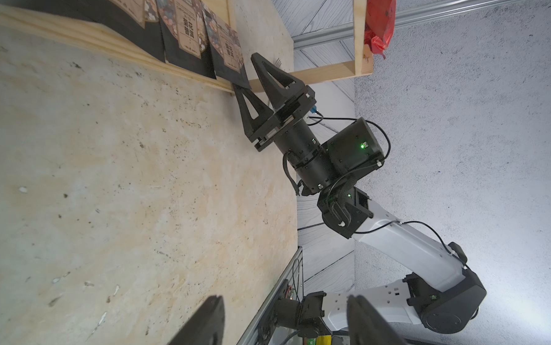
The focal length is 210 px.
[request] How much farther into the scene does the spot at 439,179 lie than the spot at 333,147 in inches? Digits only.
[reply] 13.4
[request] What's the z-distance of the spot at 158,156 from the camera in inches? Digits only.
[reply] 9.3
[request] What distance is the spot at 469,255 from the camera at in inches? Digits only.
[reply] 24.3
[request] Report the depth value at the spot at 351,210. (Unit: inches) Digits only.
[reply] 12.7
